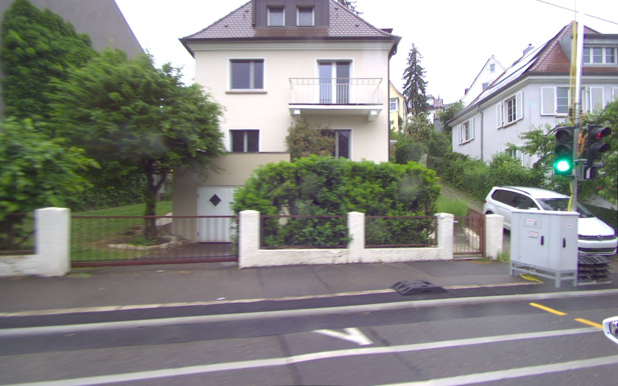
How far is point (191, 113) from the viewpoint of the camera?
951 centimetres

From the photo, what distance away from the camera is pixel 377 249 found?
24.0ft

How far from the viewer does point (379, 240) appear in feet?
24.9

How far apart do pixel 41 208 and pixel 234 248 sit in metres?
3.49

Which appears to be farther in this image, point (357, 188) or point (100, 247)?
point (100, 247)

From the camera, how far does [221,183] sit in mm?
11988

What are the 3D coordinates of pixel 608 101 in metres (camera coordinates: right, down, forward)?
(8.68, -2.64, 9.25)

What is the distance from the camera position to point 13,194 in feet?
18.4

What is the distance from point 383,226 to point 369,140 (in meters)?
6.99

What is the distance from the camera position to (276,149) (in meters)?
11.9

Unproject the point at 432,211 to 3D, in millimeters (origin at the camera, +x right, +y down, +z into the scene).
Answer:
(3082, 407, 8094)

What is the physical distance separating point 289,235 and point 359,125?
801 centimetres

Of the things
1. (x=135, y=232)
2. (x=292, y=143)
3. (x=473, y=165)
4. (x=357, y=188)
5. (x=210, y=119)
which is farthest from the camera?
(x=473, y=165)

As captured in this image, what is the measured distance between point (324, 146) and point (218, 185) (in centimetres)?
448

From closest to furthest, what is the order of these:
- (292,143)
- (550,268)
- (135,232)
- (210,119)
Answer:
(550,268) < (135,232) < (210,119) < (292,143)

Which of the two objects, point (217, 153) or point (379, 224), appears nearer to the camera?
point (379, 224)

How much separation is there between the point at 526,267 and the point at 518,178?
920 centimetres

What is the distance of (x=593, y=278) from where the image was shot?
20.0 ft

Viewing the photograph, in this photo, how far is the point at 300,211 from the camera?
23.5 feet

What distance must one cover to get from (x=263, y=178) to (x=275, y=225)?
1061 mm

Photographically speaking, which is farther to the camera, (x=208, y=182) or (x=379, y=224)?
(x=208, y=182)

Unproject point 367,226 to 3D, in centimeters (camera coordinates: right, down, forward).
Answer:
(133, 73, 759)

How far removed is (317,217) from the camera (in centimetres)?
722
